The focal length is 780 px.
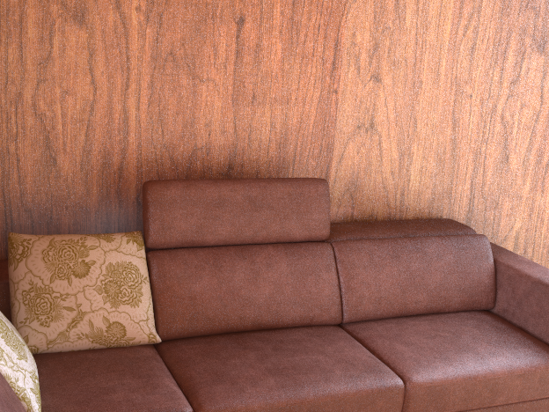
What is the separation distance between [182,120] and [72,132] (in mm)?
359

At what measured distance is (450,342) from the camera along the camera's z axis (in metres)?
2.47

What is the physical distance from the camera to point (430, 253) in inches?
108

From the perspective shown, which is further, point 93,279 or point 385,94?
point 385,94

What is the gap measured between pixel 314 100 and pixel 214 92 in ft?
1.22

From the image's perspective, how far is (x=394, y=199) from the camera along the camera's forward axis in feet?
9.82

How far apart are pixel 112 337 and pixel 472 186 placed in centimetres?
161

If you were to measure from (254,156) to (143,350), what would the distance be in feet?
2.68

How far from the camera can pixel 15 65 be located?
7.70 ft

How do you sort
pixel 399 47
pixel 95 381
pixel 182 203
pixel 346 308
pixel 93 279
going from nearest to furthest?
pixel 95 381
pixel 93 279
pixel 182 203
pixel 346 308
pixel 399 47

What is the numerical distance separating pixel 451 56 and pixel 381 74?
300mm

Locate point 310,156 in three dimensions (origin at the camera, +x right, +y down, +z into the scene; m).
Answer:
(0.13, -0.18, 2.81)

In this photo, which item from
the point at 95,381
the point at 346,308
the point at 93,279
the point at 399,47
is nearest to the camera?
the point at 95,381

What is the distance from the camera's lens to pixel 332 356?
230cm

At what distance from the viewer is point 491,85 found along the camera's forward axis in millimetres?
3033

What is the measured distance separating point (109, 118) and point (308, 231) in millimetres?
740

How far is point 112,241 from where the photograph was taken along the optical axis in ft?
7.61

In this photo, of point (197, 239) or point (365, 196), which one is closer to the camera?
point (197, 239)

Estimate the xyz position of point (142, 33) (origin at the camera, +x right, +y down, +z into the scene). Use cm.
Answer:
(-41, -54, 247)

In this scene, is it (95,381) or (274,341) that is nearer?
(95,381)

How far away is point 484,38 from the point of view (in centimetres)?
297

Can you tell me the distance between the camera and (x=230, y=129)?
266cm

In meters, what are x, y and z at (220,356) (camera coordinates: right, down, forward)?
(-0.16, 0.44, 2.24)
